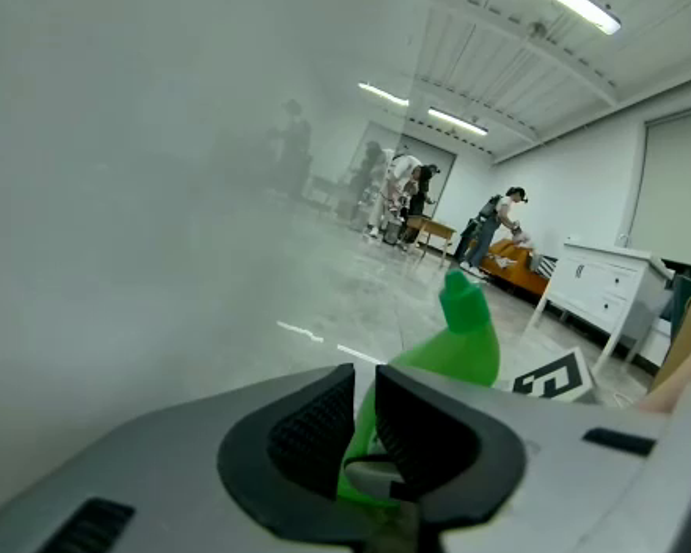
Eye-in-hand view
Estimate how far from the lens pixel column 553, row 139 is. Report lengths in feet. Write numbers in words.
nine feet
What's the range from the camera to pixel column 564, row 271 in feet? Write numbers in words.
six feet
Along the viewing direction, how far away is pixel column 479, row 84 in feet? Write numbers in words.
nine feet
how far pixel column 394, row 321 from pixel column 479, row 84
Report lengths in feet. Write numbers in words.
fourteen feet
